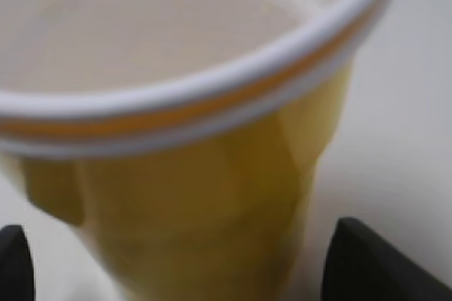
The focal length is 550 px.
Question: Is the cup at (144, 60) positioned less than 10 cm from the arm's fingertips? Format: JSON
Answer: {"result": true}

